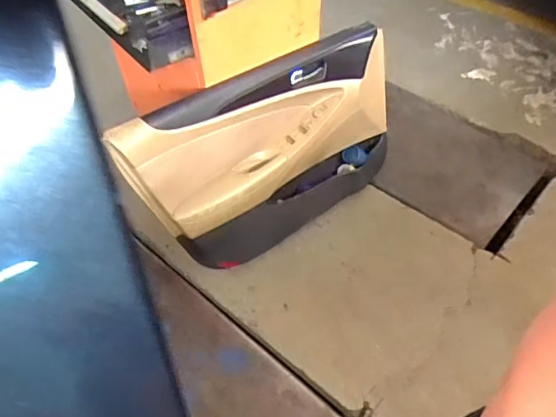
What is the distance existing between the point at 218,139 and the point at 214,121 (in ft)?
0.297

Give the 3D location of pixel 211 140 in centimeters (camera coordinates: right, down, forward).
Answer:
(-20.6, -21.0, 148.9)

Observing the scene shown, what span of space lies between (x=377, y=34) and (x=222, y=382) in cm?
126.0

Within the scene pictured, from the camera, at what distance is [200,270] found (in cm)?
179.9

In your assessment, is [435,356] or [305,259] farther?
[305,259]

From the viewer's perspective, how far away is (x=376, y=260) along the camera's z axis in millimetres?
1914

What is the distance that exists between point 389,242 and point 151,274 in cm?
95.8

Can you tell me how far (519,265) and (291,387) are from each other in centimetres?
102.0

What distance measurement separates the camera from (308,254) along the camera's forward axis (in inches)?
75.80

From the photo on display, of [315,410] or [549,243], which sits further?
[549,243]

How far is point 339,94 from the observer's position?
1706 millimetres

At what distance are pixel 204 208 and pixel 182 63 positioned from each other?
48.9 centimetres

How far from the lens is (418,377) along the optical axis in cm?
159.1

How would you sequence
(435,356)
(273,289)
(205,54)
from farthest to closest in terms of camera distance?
(273,289) > (435,356) > (205,54)

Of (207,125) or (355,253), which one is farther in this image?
(355,253)

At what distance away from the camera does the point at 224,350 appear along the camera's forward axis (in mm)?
1565

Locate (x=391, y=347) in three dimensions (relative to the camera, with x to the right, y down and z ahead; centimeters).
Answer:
(39.8, 48.9, 168.9)

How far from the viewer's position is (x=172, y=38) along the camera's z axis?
123.8 cm

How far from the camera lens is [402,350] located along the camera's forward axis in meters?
1.670

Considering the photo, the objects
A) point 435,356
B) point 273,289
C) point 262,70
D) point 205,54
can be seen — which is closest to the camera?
point 205,54

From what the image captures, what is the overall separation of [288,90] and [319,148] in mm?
334

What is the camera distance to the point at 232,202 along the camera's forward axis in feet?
5.561

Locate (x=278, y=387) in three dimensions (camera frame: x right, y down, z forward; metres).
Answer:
(0.000, 0.589, 1.585)
